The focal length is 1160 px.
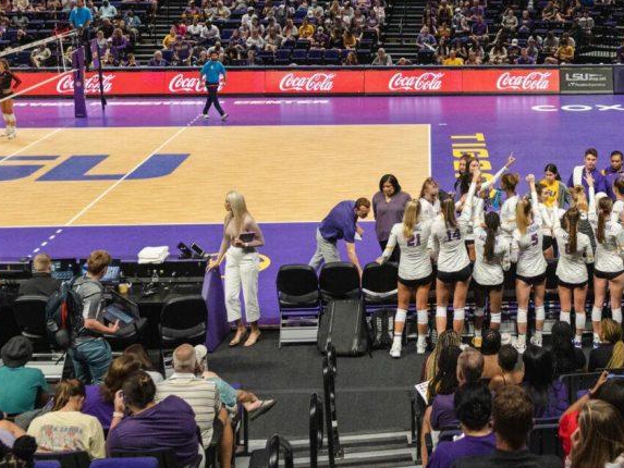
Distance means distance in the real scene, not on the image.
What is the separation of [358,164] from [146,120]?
9.45 meters

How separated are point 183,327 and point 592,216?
504 cm

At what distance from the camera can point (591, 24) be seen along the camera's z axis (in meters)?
38.5

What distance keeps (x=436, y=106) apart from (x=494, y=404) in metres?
28.1

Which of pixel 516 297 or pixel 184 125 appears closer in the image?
pixel 516 297

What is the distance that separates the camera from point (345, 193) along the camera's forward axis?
21580 millimetres

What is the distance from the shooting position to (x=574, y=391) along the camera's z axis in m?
9.55

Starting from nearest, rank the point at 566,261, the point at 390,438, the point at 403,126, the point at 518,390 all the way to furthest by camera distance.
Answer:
the point at 518,390
the point at 390,438
the point at 566,261
the point at 403,126

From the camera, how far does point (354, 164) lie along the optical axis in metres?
24.3

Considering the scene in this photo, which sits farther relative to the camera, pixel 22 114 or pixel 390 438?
pixel 22 114

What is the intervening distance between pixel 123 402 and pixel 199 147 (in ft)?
62.8

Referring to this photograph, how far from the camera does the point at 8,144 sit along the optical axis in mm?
28520

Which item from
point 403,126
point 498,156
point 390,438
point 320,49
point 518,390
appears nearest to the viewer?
point 518,390

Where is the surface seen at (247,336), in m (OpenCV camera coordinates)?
(-0.78, 1.25, 14.32)

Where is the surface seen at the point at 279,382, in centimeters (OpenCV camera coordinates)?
(-35, 161, 1279)

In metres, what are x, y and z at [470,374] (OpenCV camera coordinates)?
(1.09, 0.96, 7.96)

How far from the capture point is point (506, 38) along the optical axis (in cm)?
3802

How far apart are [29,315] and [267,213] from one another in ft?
25.5

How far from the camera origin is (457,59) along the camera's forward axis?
36.8m

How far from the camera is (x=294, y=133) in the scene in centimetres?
2901

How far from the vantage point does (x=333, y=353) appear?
32.9ft

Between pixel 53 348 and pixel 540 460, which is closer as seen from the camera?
pixel 540 460

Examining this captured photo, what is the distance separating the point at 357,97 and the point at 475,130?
7.80 metres
